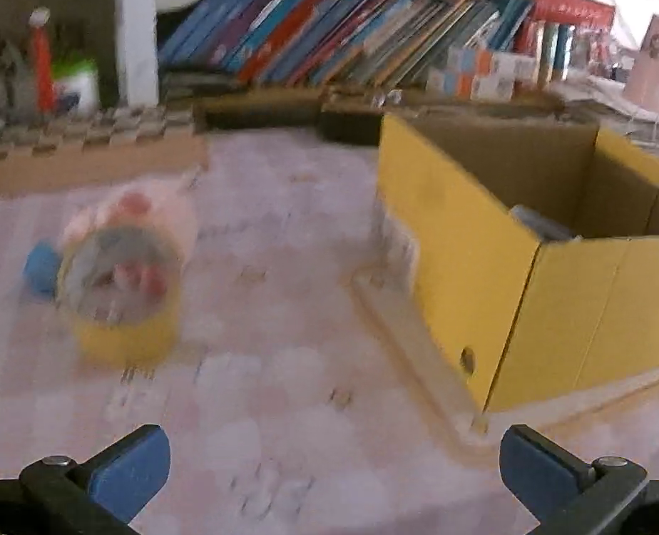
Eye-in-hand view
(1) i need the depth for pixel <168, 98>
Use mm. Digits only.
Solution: 696
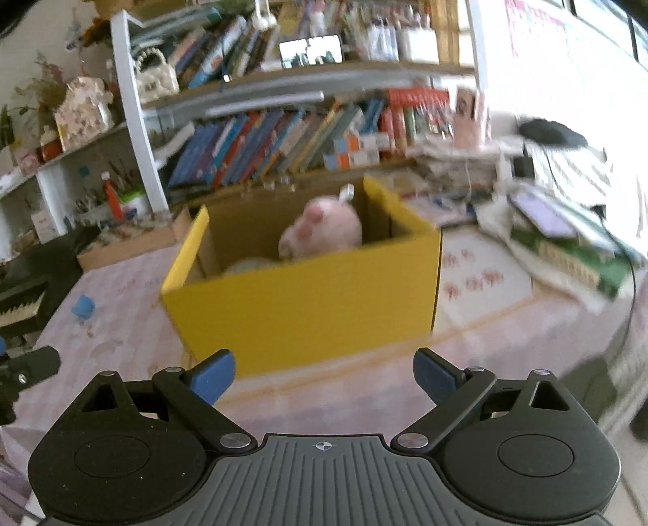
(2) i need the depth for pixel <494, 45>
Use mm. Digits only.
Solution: 834
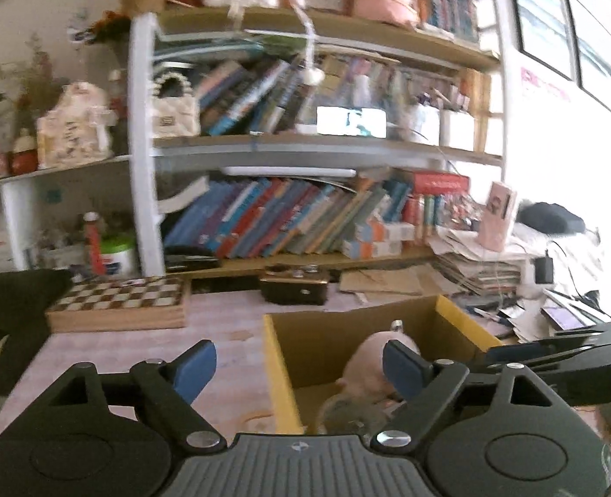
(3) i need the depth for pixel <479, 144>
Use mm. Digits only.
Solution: 824
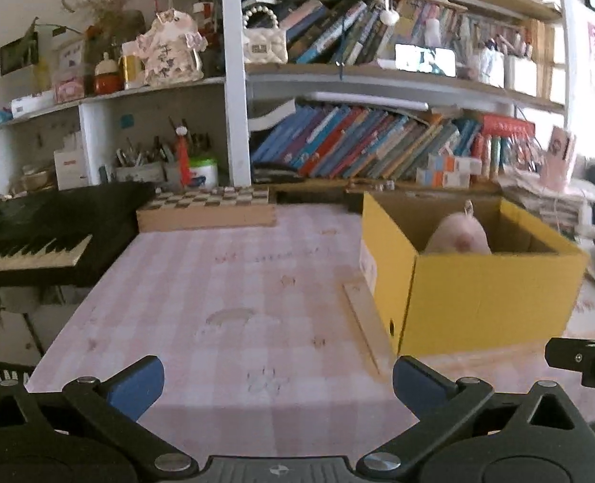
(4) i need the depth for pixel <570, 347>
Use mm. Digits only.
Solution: 142
